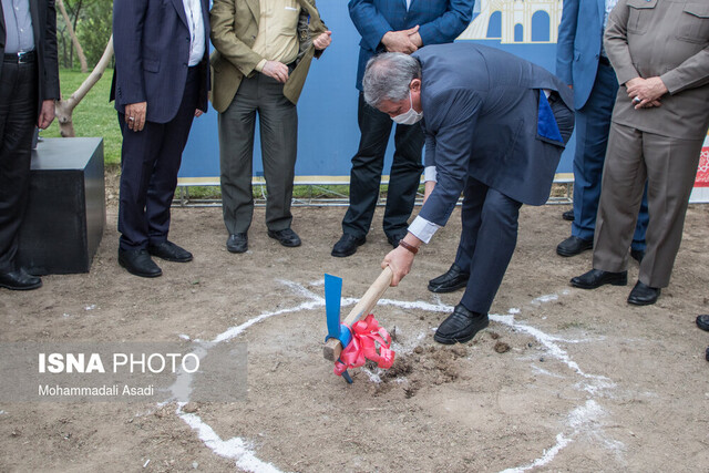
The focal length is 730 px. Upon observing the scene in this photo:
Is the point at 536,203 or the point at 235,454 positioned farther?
the point at 536,203

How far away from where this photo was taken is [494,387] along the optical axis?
3510 millimetres

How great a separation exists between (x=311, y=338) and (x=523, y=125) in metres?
1.59

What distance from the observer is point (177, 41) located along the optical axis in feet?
15.1

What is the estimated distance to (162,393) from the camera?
3.40m

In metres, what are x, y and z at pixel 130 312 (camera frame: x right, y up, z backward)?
(-1.31, -0.45, -4.27)

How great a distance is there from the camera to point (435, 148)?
3791 millimetres

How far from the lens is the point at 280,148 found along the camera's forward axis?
17.6 feet

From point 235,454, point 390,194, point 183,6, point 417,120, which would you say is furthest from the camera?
point 390,194

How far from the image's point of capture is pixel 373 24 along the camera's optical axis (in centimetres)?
499

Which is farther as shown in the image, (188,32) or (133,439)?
(188,32)

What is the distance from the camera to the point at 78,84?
1120cm

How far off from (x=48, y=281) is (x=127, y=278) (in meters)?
0.49

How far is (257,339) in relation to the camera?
156 inches

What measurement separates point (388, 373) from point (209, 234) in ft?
8.52

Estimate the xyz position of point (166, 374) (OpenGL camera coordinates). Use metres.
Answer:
(-0.92, -0.68, -3.58)

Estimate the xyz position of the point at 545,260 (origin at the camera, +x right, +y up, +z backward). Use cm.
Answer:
(139, -18, -534)

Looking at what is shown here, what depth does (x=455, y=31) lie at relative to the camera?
5059 millimetres

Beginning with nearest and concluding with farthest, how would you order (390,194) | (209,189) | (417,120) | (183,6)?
(417,120) < (183,6) < (390,194) < (209,189)

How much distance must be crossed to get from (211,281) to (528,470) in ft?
8.45

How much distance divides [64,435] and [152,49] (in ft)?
8.16

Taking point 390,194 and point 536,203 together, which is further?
point 390,194

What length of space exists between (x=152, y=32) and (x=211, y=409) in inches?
96.8
